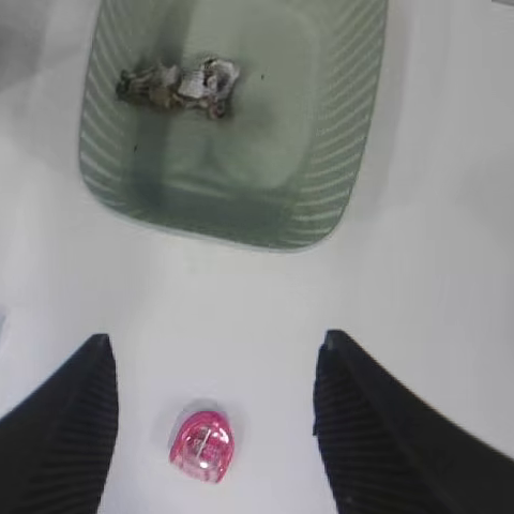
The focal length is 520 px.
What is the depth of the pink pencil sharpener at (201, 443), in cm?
33.0
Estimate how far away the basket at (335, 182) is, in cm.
28.1
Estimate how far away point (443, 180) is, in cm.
38.0
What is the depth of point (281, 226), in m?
0.357
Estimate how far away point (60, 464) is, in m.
0.079
